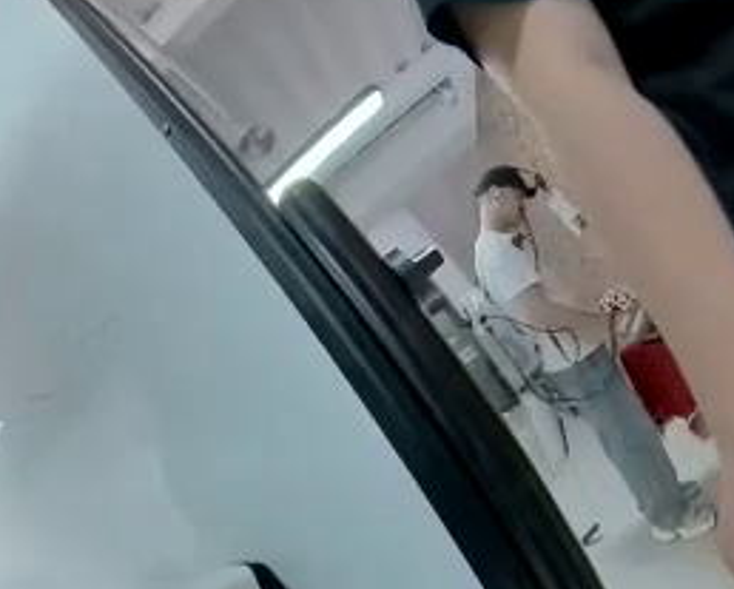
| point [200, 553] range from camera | 18.2 cm |
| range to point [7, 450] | 24.2 cm |
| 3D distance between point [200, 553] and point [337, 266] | 16.0 cm |
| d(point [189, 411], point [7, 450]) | 20.2 cm |
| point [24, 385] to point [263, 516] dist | 21.1 cm |
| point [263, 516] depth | 17.5 cm |
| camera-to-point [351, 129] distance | 298.6 cm |
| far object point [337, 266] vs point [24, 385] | point [24, 385] |
